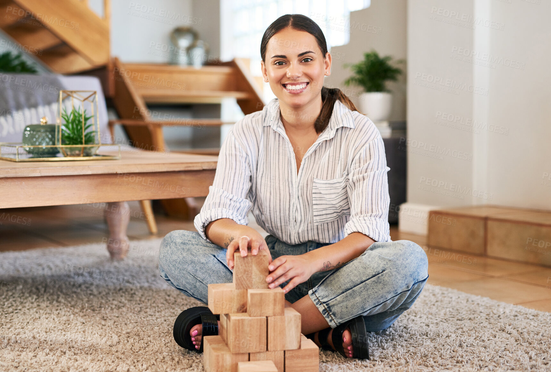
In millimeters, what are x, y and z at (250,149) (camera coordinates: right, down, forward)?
(-65, -95, 1479)

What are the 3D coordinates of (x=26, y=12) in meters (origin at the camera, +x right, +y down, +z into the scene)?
(-1.70, -1.18, 3.84)

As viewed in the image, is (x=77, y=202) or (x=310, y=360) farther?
(x=77, y=202)

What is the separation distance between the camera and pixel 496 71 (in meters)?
2.94

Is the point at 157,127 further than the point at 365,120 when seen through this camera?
Yes

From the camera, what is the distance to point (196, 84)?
4.45 m

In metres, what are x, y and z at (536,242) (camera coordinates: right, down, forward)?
(1.12, 0.24, 2.42)

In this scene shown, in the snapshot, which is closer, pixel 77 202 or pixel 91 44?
pixel 77 202

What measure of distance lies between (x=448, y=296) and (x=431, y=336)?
45cm

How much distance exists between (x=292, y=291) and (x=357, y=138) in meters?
0.44

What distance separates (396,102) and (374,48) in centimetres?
41

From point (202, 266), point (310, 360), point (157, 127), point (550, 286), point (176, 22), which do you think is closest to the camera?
point (310, 360)

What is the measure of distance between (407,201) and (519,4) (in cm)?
127

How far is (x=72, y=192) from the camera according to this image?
1.56 meters

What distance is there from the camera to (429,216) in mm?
2895

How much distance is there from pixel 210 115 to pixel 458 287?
383cm

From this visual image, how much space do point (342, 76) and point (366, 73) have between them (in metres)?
0.58

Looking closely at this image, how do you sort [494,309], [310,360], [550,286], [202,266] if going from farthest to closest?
[550,286] > [494,309] > [202,266] > [310,360]

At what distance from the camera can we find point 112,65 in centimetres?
405

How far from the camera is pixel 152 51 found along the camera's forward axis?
5.71 m

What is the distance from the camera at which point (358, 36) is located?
3916 mm

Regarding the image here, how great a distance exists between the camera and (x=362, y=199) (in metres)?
1.33

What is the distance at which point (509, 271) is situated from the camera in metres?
2.31
